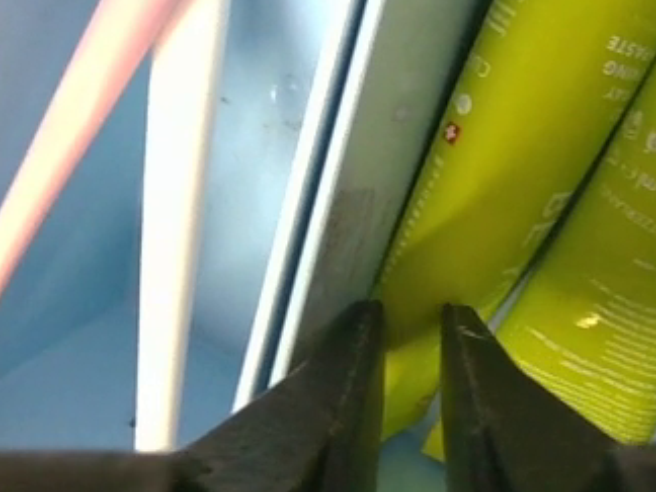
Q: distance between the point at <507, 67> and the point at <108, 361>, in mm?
126 mm.
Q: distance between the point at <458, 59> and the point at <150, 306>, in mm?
71 mm.
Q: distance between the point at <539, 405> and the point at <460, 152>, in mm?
57 mm.
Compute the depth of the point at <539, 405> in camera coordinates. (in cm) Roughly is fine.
9 cm.
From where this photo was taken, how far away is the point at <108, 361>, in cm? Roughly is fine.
20 cm.
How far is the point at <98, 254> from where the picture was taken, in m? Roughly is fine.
0.20 m.
